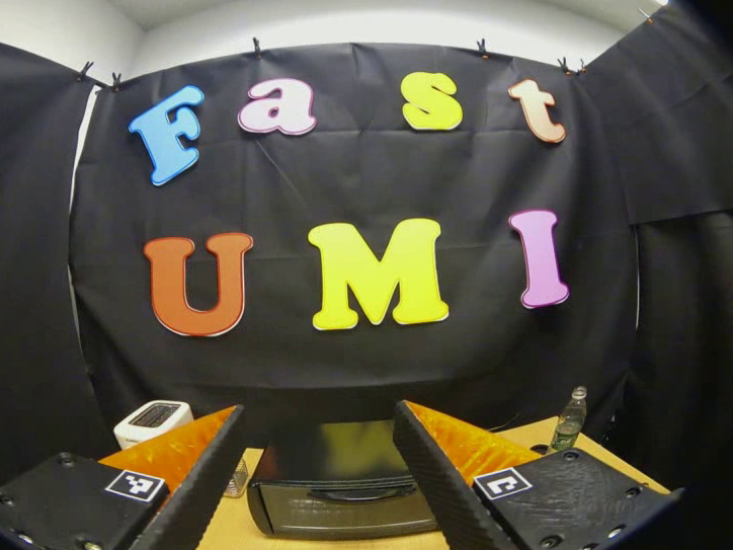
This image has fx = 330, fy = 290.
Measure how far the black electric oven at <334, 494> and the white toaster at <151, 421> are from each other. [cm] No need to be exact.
Approximately 43 cm.

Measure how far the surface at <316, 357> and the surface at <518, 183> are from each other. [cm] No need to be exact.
Approximately 76 cm.

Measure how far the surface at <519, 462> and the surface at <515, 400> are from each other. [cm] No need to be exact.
Approximately 85 cm.

